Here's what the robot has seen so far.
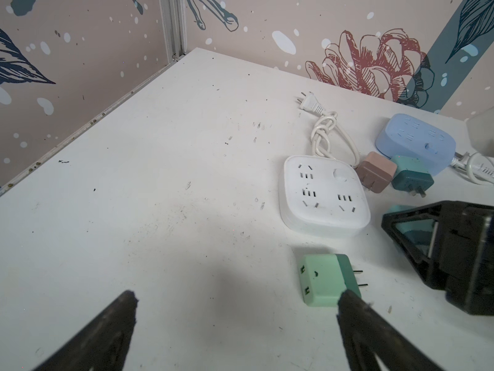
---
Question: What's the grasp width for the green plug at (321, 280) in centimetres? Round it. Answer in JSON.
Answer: {"result_cm": 5}

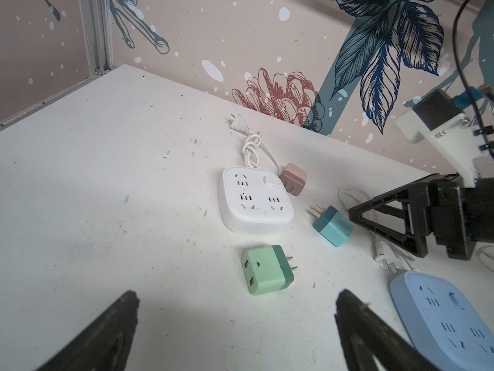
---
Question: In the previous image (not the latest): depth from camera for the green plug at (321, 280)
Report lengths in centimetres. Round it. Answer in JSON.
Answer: {"result_cm": 19}

